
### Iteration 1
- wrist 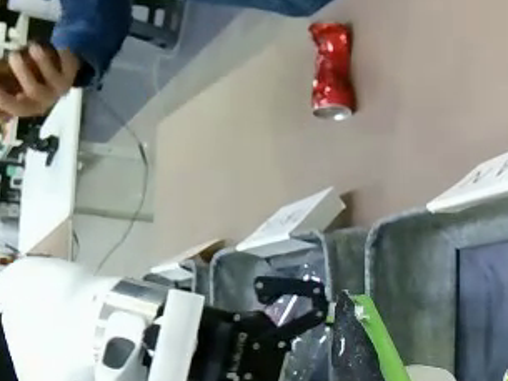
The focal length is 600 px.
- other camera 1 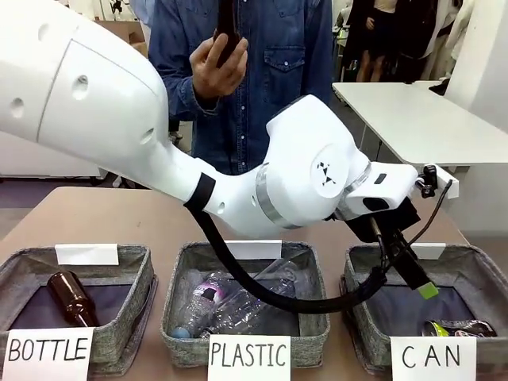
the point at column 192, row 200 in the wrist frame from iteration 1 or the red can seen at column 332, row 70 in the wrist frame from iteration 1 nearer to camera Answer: the red can seen at column 332, row 70 in the wrist frame from iteration 1

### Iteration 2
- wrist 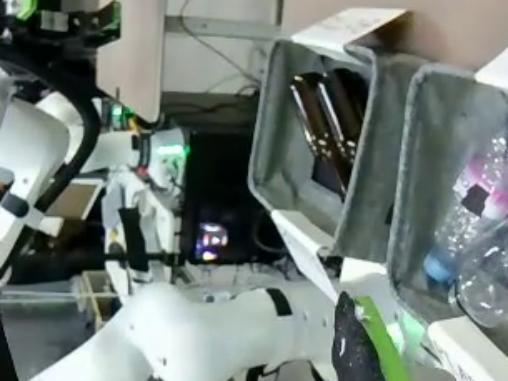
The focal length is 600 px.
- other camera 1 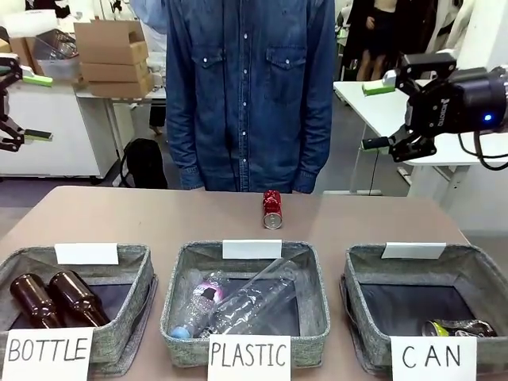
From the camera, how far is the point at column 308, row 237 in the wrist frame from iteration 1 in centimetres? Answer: approx. 69.5cm
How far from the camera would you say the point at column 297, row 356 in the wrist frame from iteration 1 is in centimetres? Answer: approx. 81.2cm
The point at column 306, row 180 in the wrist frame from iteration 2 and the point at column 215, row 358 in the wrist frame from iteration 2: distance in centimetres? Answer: approx. 27.7cm
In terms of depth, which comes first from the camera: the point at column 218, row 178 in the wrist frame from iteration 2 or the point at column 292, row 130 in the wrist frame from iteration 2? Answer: the point at column 292, row 130 in the wrist frame from iteration 2
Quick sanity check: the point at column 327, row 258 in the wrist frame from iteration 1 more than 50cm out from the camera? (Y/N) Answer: Y
